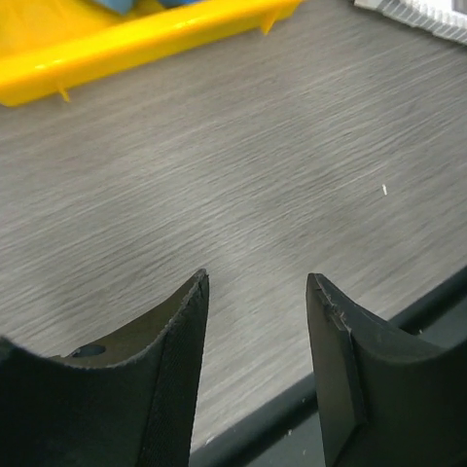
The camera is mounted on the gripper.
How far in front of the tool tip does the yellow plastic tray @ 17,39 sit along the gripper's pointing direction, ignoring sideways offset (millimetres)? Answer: 168
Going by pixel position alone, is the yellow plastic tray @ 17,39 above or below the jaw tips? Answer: above
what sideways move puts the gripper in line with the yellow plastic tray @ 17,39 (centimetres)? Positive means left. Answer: +15.5
